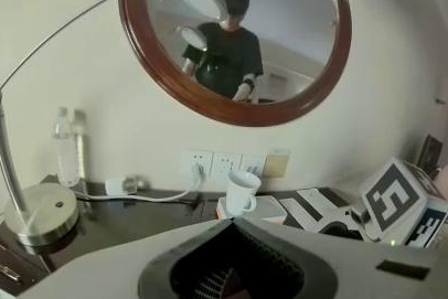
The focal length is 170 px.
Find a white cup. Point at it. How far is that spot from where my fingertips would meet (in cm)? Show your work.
Where the fingertips would meet: pixel (241, 211), depth ≈ 11.0 cm
White cup: pixel (240, 204), depth ≈ 38.5 cm
Ahead = object depth - fingertip depth = 38.5 - 11.0 = 27.5 cm
Right of the fingertips ≈ 1.7 cm
Down from the fingertips ≈ 11.6 cm
Distance = √(ahead² + right² + down²) = √(27.5² + 1.7² + 11.6²) = 29.9 cm
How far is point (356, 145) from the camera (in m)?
0.73
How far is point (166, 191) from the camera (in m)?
0.50
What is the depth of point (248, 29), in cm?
43.5
